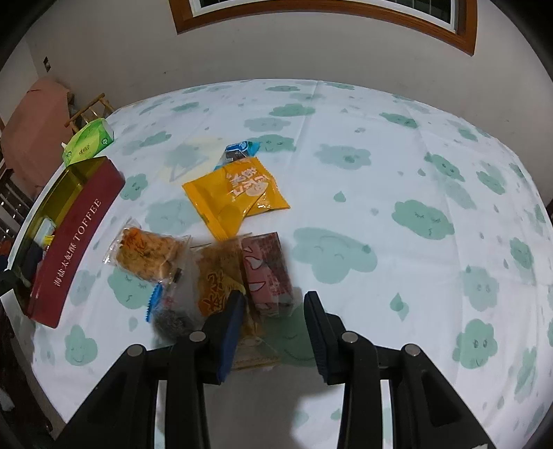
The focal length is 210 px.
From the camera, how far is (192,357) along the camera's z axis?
2.36 inches

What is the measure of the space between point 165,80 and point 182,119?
1.17 meters

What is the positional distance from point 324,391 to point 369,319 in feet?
0.19

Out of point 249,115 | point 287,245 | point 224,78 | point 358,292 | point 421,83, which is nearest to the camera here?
point 358,292

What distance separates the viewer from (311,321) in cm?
9.1

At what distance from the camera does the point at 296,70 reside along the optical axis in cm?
88.5

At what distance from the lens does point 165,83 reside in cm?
104.4

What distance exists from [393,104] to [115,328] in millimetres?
526

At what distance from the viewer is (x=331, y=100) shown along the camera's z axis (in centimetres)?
32.2

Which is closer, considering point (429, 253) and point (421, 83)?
point (429, 253)

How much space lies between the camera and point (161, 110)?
396 mm

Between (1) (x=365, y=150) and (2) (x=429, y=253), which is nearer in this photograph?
(2) (x=429, y=253)

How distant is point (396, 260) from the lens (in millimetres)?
152

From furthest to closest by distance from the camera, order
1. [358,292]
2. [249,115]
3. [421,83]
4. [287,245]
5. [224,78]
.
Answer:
[224,78], [421,83], [249,115], [287,245], [358,292]

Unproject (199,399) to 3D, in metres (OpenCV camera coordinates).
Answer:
(-0.023, 0.051, 0.045)

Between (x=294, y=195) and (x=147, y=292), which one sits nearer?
(x=147, y=292)

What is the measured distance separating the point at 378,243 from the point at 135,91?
1783 mm

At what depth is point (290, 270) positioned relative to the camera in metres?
0.16

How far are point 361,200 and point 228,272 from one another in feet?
0.44

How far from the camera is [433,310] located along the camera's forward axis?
12.4 centimetres

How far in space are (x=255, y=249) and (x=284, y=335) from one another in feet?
0.20

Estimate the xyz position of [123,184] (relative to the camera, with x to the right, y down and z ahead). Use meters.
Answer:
(-0.215, -0.060, 0.242)

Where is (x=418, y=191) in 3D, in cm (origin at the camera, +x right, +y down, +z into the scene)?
(15.2, -3.8, 19.2)
